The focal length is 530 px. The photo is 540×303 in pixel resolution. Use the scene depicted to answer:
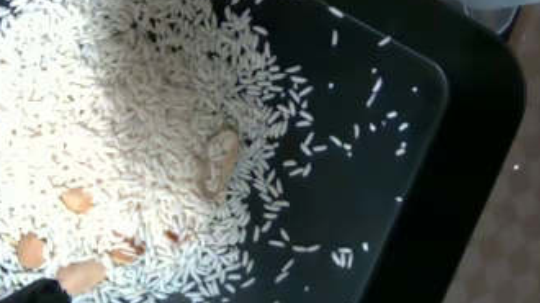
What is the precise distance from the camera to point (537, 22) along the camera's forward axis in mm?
236

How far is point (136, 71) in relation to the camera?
204 mm

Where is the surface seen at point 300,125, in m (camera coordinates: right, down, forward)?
(0.013, -0.011, 0.220)

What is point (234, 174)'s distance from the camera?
0.22 m

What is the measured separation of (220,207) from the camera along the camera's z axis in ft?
0.71

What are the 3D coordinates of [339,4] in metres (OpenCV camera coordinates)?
(0.029, -0.061, 0.214)

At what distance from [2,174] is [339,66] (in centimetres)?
13.5

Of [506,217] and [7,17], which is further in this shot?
[506,217]

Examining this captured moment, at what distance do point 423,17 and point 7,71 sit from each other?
15.8 centimetres

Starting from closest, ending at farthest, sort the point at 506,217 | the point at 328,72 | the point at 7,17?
the point at 7,17 < the point at 328,72 < the point at 506,217

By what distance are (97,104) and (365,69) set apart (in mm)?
108

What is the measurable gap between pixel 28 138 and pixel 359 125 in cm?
12.8

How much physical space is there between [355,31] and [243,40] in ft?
0.16

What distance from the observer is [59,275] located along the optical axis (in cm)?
20.8

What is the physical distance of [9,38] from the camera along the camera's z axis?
194 millimetres

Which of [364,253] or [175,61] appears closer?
[175,61]

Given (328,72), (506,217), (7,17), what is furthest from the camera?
(506,217)

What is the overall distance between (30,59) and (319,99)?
0.11 metres

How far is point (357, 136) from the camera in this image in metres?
0.23

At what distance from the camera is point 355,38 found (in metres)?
0.22

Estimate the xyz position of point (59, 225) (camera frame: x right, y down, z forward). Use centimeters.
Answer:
(-7.8, 2.7, 20.5)

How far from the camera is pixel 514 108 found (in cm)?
20.7

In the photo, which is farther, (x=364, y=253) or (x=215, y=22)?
(x=364, y=253)
